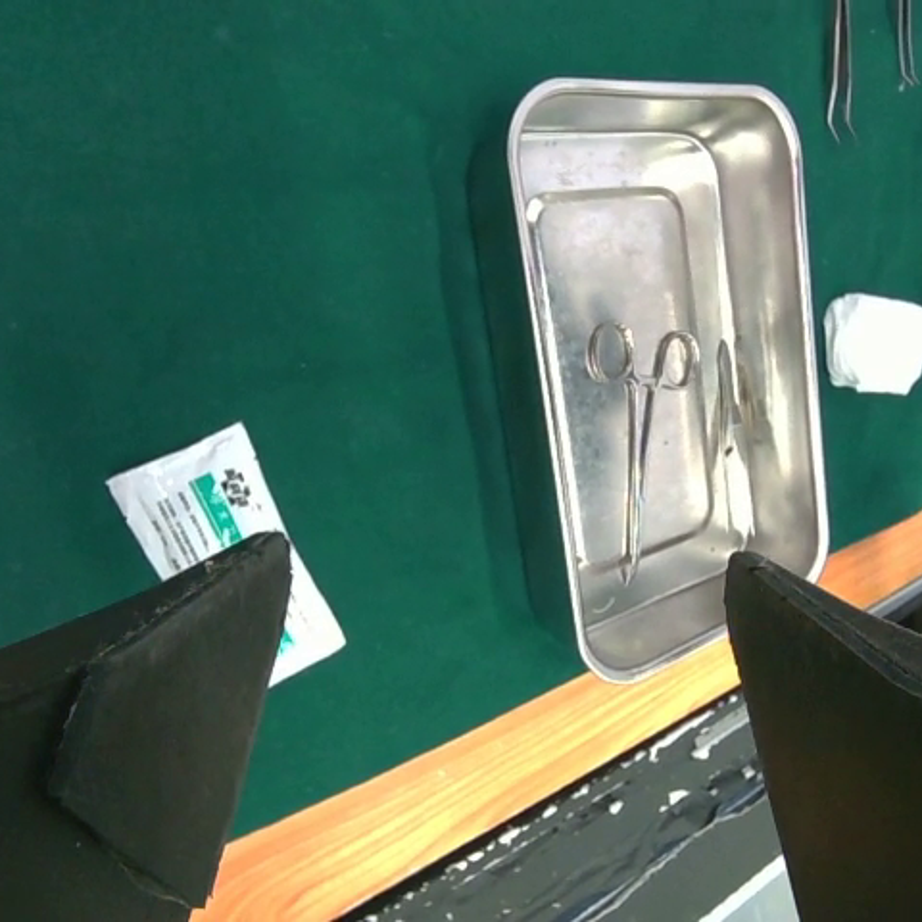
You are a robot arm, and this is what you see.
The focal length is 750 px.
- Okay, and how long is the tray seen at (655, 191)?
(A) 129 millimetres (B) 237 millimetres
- (B)
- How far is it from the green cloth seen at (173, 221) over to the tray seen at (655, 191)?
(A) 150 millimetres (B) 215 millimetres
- (B)
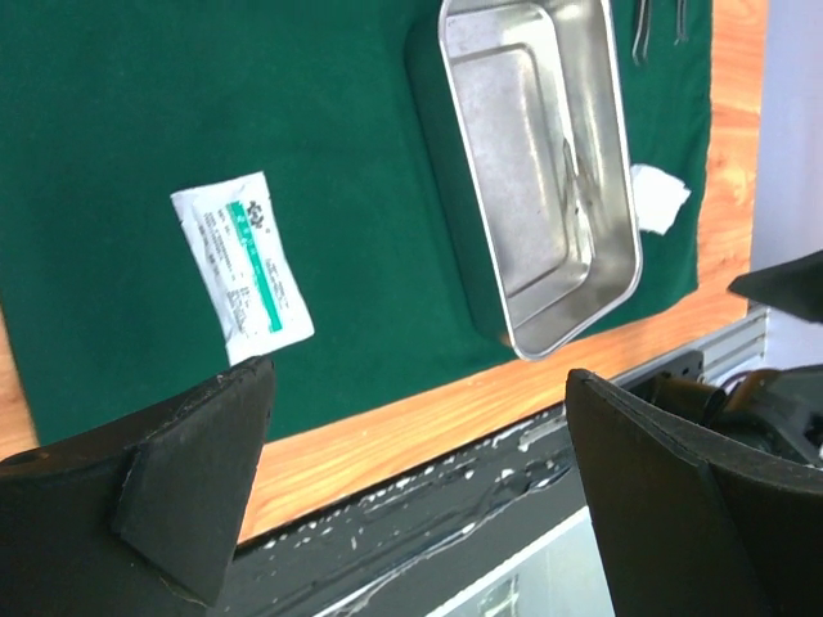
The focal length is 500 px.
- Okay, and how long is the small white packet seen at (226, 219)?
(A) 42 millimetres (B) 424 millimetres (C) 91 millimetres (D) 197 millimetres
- (C)
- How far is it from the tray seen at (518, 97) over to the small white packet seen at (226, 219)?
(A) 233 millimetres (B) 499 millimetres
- (A)
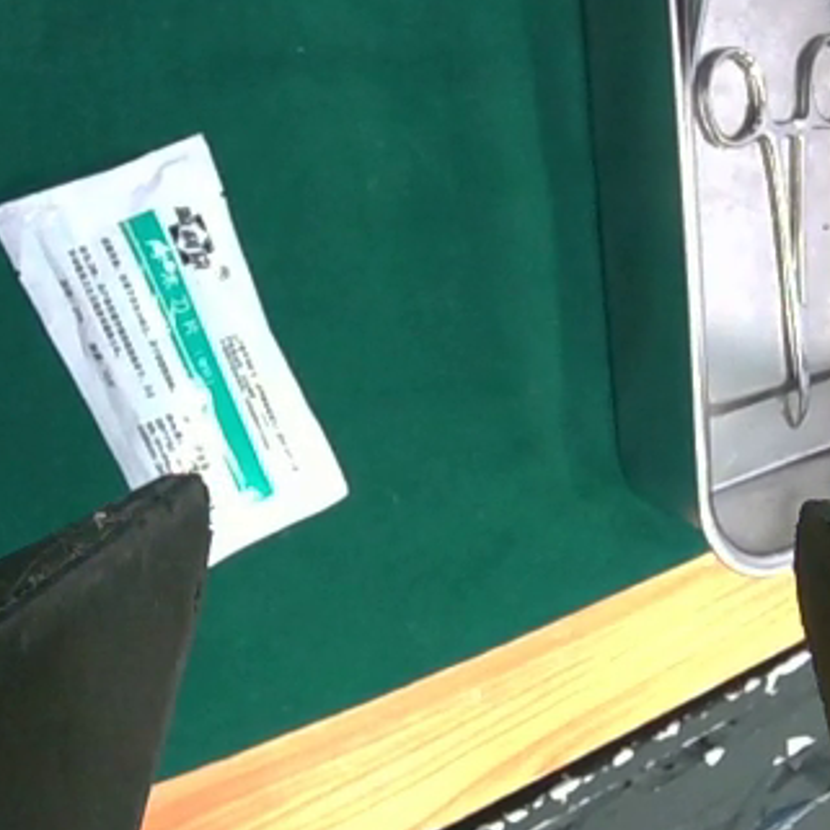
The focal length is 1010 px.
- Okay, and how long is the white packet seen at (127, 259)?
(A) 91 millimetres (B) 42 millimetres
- (A)
